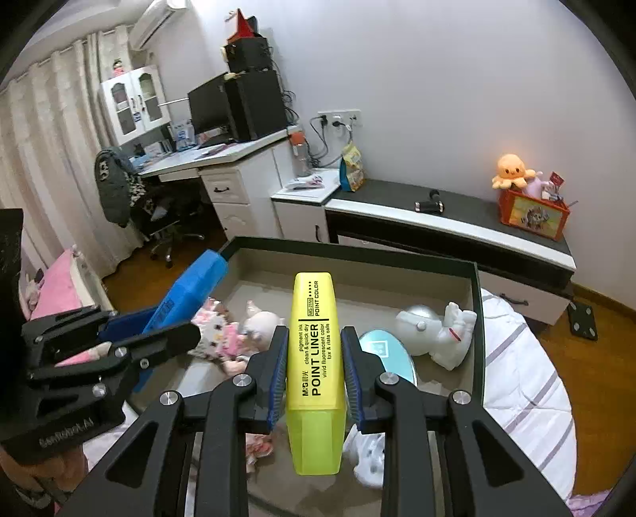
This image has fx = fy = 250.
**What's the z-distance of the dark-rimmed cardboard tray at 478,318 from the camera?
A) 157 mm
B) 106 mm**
A)

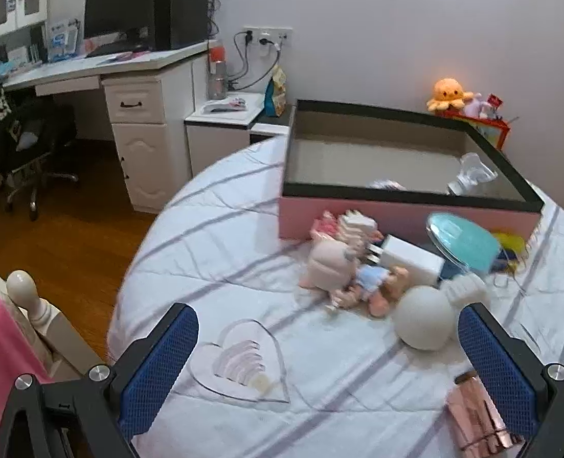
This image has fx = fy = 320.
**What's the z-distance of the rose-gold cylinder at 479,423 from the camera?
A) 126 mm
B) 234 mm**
A)

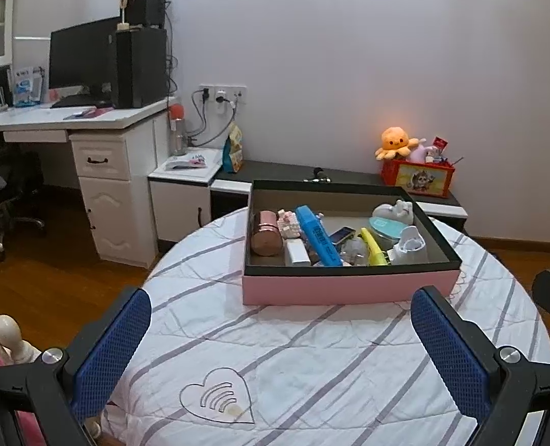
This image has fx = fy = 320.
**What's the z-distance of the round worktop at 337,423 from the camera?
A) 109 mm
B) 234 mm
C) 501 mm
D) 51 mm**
B)

